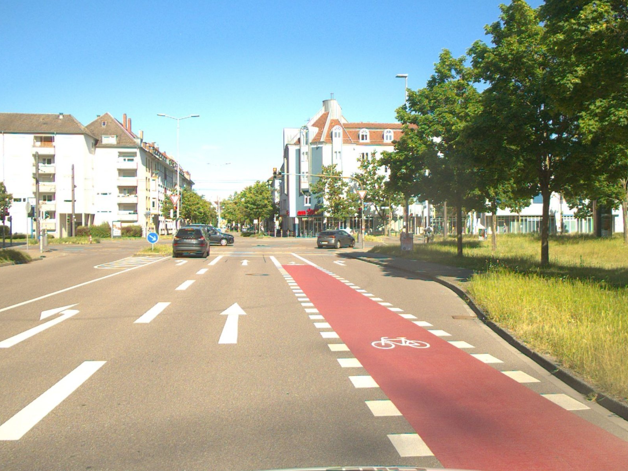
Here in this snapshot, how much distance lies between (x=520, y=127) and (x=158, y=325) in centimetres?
1258

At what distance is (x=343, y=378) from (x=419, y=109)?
23729 millimetres

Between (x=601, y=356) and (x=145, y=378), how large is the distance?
191 inches

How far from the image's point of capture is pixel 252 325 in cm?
1085

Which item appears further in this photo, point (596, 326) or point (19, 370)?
point (596, 326)

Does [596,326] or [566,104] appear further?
[566,104]

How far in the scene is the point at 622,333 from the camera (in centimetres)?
682

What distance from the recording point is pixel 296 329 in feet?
33.9

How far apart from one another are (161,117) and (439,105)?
27066 millimetres

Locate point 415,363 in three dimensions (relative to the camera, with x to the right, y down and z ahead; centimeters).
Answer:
(123, 148, 765)

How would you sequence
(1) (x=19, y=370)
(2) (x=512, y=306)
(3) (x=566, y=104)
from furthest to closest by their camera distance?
(3) (x=566, y=104)
(2) (x=512, y=306)
(1) (x=19, y=370)

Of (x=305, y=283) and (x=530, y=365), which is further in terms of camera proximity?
(x=305, y=283)

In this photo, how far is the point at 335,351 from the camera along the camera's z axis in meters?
8.41

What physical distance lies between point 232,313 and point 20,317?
3.78m

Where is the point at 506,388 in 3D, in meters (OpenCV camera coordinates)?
(1.94, 1.48, 6.33)

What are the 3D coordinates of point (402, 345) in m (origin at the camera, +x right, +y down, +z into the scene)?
(1.24, 1.47, 8.85)

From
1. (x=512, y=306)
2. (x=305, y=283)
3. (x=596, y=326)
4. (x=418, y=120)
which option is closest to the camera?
(x=596, y=326)

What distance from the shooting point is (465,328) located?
34.1 feet

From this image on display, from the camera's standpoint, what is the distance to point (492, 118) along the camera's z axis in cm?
2206

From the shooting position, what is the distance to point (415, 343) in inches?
355

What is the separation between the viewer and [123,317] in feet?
38.4

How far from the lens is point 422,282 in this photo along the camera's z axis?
20.0 metres

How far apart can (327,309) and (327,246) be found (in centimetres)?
3754
